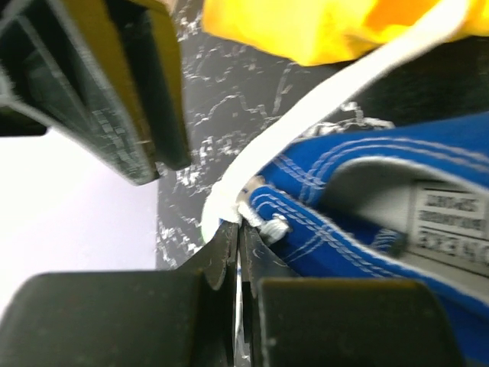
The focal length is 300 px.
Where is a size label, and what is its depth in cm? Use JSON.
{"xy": [447, 233], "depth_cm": 9.8}
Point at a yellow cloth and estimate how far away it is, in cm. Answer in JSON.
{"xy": [365, 21], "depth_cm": 9.4}
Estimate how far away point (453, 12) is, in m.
0.093
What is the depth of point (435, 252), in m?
0.101
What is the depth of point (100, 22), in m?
0.116
